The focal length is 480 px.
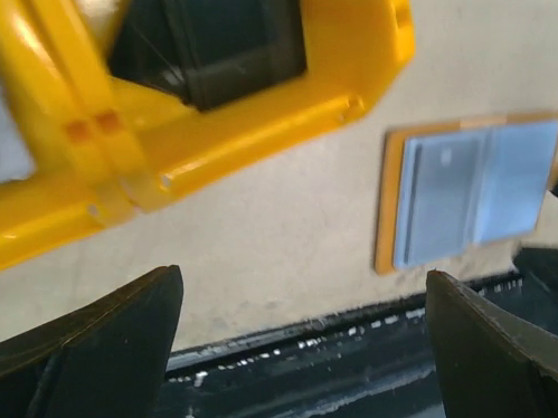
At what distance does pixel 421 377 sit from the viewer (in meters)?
0.396

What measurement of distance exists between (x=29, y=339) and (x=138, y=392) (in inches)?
1.31

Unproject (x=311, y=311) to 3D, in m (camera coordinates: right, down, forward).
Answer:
(0.023, 0.069, 0.326)

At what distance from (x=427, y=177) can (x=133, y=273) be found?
0.617ft

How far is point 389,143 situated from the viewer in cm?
29.0

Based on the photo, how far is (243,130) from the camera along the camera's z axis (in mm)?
208

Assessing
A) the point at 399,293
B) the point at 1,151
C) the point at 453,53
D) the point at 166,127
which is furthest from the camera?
the point at 399,293

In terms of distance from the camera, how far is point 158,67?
0.703ft

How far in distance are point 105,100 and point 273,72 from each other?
105mm

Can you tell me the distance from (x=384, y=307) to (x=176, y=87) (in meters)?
0.222

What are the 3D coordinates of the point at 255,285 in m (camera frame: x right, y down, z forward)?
(-0.013, 0.047, 0.298)

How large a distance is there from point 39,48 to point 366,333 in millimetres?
287

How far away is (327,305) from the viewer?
33.0cm

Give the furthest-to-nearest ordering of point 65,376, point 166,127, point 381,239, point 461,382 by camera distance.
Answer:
1. point 381,239
2. point 166,127
3. point 461,382
4. point 65,376

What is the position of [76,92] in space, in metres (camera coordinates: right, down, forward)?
(-0.057, -0.034, 0.143)

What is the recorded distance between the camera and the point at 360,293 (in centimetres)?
33.8

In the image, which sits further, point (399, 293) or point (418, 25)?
point (399, 293)

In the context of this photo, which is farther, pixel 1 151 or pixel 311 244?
pixel 311 244

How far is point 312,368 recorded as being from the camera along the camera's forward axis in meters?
0.344

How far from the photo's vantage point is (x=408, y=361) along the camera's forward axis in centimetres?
38.3

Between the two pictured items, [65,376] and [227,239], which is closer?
[65,376]

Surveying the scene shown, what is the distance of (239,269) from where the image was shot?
0.948ft

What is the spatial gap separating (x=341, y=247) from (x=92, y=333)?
232 millimetres
